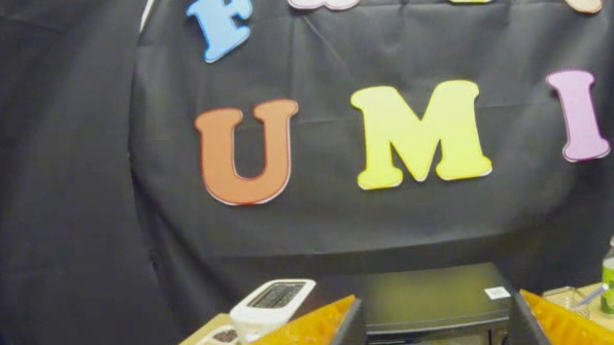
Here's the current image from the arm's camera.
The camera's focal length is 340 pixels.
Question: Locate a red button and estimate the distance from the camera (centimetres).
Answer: Can't see any red button

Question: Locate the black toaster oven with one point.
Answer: (430, 339)

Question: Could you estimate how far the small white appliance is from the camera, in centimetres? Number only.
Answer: 55.0

